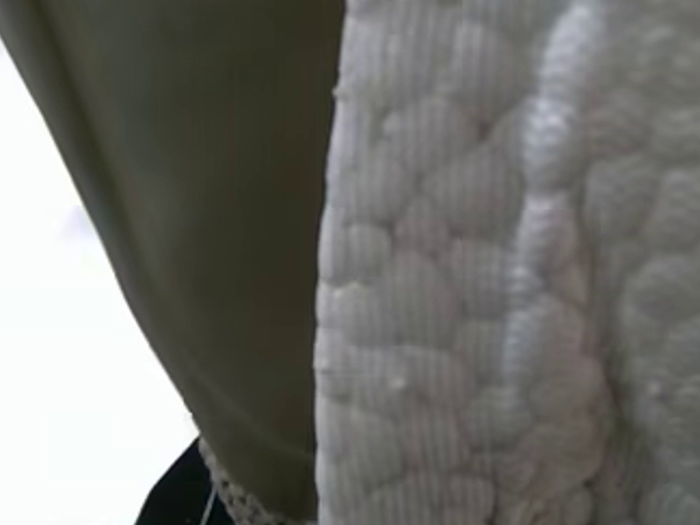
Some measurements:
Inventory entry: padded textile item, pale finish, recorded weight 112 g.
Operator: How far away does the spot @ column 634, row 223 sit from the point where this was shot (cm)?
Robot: 6.7 cm from the camera.
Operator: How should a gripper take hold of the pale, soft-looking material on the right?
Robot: Pinch it gently and lift slowly so that the surface does not snag or tear.
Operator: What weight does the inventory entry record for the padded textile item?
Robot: The recorded weight is 112 g.
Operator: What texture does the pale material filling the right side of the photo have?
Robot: Puffy, rounded bumps with fine ribbing
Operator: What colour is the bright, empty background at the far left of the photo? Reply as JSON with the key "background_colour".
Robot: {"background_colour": "white"}
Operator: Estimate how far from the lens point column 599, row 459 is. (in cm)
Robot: Close to 6.0 cm.
